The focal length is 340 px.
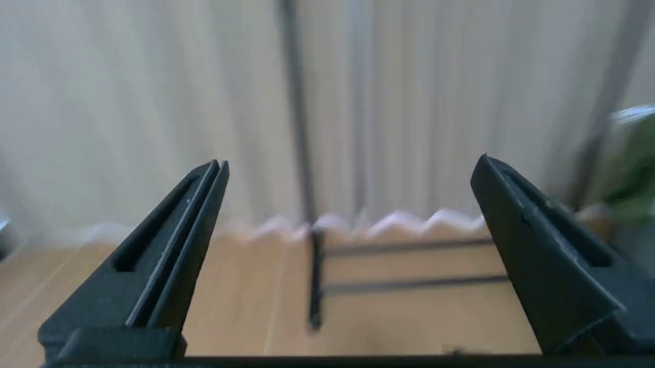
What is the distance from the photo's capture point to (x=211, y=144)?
1143 millimetres

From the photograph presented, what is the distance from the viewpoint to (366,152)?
1112 mm

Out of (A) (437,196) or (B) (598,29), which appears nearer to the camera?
(B) (598,29)

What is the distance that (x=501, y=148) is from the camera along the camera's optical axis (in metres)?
1.11

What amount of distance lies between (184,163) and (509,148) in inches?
44.00

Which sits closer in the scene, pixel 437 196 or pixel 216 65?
pixel 216 65

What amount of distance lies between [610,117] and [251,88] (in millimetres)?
1122

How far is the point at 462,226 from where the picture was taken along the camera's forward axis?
1237 mm

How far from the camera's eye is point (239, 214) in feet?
4.17

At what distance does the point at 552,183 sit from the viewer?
1.17m

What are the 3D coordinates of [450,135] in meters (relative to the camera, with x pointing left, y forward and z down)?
(-0.416, 1.103, -0.161)

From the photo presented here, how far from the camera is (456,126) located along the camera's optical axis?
1.09m

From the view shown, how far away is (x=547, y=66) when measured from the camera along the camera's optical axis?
975mm

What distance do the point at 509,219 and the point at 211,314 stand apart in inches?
39.87

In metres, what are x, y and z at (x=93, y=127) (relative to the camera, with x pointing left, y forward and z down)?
(0.777, 1.104, -0.190)

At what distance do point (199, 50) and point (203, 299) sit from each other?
76.1 cm

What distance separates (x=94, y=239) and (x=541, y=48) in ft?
5.68

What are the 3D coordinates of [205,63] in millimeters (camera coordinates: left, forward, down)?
(358, 986, -358)

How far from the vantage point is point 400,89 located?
1.03 m

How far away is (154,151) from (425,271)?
100.0 centimetres
